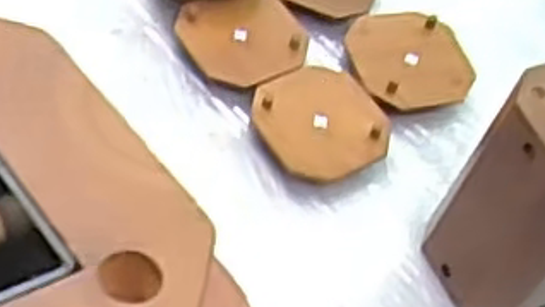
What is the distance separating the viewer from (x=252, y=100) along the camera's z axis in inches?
31.95

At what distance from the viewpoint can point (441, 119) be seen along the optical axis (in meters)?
0.86

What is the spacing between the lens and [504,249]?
67.8cm

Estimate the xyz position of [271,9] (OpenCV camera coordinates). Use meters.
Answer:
(-0.002, -0.120, 0.875)

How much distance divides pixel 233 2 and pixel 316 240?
0.23 meters

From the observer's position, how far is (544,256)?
0.67 m

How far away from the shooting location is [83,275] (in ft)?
0.49

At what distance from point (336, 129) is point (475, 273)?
0.16m

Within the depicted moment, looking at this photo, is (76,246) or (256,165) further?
(256,165)

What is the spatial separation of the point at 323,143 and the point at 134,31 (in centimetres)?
18.5

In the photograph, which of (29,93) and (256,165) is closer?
(29,93)

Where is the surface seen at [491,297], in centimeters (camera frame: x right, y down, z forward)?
(14.4, 9.6, 70.4)

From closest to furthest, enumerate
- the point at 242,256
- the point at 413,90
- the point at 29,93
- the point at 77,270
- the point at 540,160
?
the point at 77,270, the point at 29,93, the point at 540,160, the point at 242,256, the point at 413,90

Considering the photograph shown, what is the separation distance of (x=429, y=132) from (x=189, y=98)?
0.634ft

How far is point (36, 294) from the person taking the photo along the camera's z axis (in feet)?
0.47

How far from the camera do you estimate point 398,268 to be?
764mm

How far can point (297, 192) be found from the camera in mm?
784

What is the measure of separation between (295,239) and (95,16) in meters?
0.26

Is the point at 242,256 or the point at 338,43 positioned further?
the point at 338,43

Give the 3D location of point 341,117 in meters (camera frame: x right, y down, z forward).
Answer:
(0.053, -0.027, 0.815)

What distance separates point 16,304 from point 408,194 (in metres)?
0.67

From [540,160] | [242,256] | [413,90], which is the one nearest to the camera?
[540,160]

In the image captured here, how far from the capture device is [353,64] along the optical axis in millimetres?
864
